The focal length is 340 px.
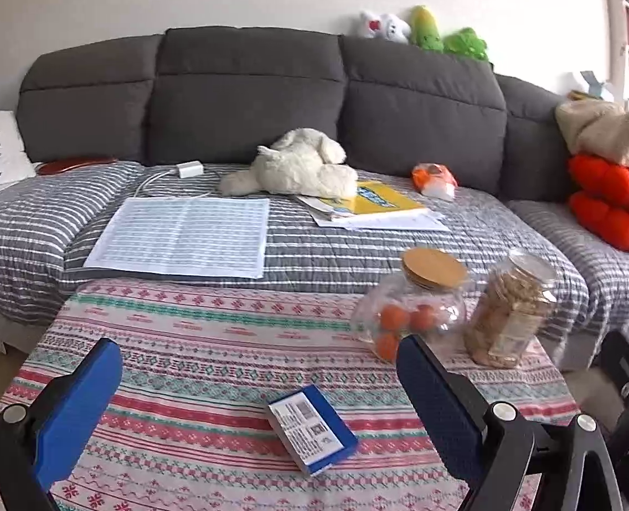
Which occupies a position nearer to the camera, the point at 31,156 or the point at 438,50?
the point at 31,156

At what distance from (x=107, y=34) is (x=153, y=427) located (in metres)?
1.31

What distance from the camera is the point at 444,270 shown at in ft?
1.29

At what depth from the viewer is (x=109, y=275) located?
1.548 feet

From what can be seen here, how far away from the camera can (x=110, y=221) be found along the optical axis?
542 millimetres

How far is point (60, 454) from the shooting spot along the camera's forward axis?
0.06 meters

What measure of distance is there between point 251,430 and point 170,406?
0.09 meters

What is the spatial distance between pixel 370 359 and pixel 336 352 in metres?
0.04

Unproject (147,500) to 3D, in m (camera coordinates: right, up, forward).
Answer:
(-0.139, -0.225, 0.221)

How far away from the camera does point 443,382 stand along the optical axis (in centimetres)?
8.9

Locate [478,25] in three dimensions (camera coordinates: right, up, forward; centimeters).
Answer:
(69.2, 88.2, 100.9)

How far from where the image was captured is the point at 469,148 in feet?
3.16

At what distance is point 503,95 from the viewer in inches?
38.53

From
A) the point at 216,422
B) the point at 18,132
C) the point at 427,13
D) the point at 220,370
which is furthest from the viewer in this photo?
the point at 427,13

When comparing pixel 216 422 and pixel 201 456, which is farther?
pixel 216 422

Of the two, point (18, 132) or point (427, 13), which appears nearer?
point (18, 132)

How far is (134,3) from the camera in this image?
862 millimetres

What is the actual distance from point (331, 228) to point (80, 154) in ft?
2.72

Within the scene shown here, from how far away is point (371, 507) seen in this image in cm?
24.9

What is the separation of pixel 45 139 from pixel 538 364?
137.6 centimetres

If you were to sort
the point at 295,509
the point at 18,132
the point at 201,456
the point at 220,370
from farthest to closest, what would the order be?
1. the point at 18,132
2. the point at 220,370
3. the point at 201,456
4. the point at 295,509

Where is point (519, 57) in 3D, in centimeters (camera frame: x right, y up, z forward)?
(90.4, 79.9, 106.5)

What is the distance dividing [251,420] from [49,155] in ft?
3.38
